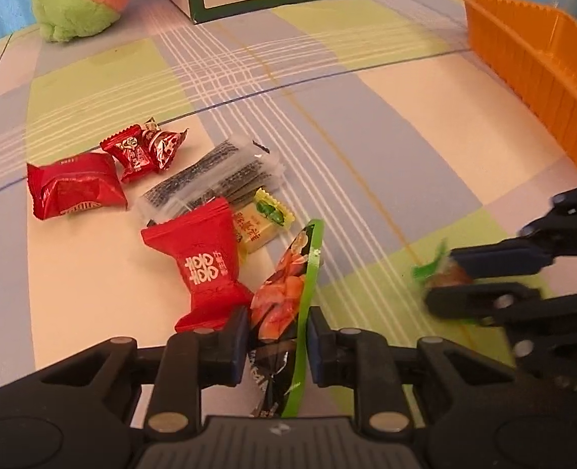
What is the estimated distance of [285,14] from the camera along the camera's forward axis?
397 millimetres

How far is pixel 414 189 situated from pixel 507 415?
199mm

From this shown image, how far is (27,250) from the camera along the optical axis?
0.206 m

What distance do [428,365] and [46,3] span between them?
1.704 feet

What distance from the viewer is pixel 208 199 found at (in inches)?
8.05

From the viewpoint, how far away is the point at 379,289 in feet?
0.650

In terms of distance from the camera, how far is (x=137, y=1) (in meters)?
0.450

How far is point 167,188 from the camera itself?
21.1 centimetres

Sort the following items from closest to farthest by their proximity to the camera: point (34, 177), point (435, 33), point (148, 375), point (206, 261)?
point (148, 375) → point (206, 261) → point (34, 177) → point (435, 33)

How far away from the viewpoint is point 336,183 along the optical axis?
0.242m

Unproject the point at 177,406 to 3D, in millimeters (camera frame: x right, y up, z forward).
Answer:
(-21, -33, 65)

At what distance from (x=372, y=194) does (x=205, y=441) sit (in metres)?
0.203

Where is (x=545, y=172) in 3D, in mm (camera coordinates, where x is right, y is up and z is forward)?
(210, 49, 254)

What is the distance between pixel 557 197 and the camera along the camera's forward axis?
0.513 ft

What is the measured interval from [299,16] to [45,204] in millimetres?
350

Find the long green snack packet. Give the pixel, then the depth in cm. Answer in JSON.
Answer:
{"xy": [289, 302], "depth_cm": 14.4}

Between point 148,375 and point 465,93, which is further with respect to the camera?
point 465,93
